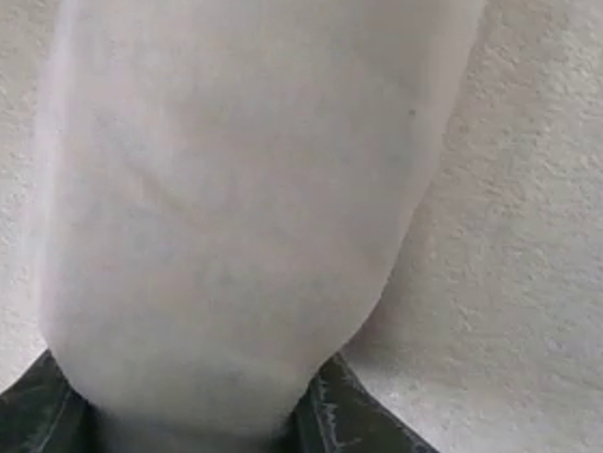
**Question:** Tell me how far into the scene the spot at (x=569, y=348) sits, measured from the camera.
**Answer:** 146 mm

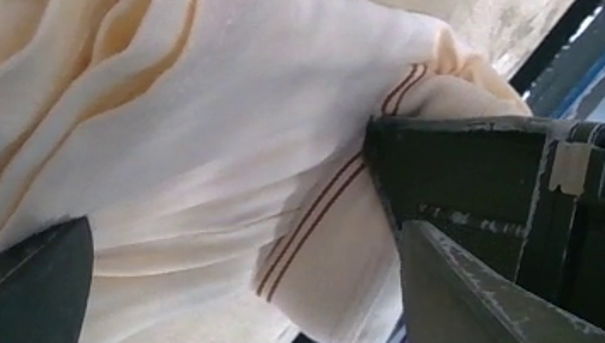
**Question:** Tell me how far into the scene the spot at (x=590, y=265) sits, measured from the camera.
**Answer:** 132 mm

